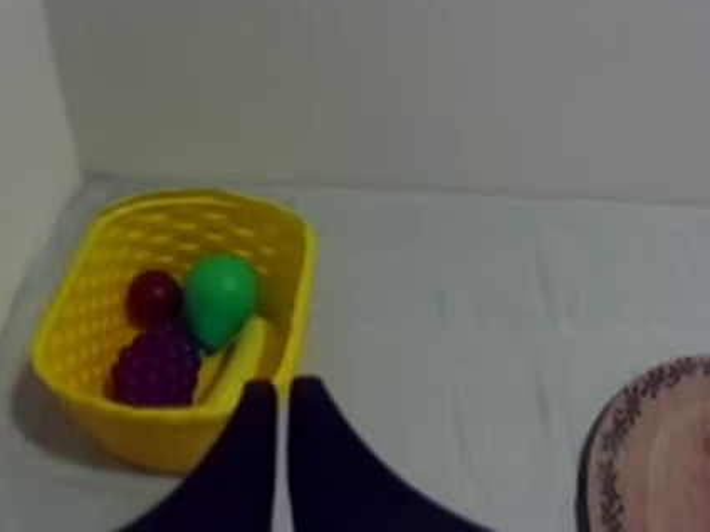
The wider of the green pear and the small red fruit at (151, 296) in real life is the green pear.
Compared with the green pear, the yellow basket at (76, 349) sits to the left in the photo.
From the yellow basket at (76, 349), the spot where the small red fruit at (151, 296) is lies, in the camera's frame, 4.9 cm right, 3.5 cm up and 6.8 cm forward.
